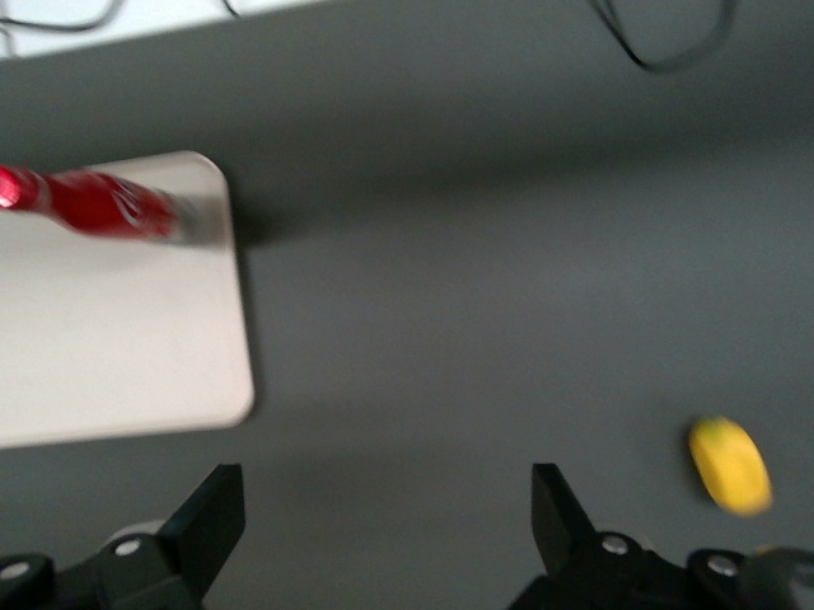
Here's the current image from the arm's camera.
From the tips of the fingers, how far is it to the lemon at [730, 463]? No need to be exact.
40 centimeters
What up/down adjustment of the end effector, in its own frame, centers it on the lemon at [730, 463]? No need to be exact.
down 12 centimeters
